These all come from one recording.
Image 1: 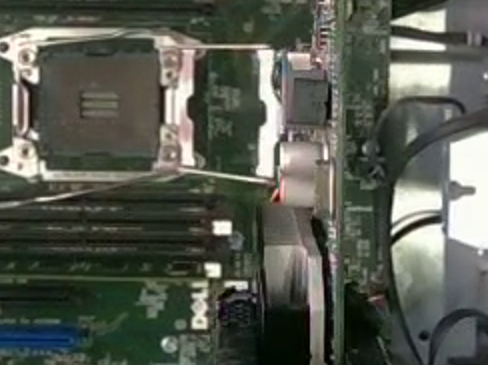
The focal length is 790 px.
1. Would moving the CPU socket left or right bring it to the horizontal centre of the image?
Right.
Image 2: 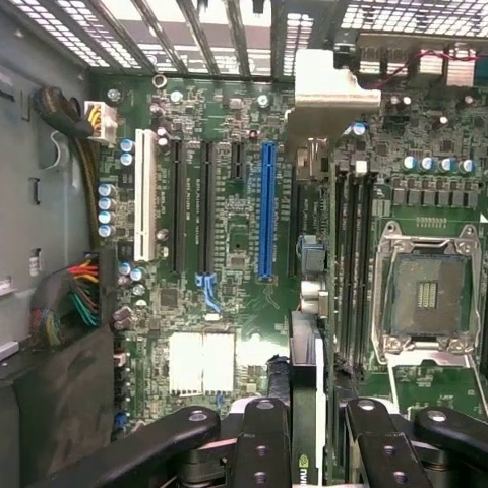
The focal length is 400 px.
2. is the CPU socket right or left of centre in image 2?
Right.
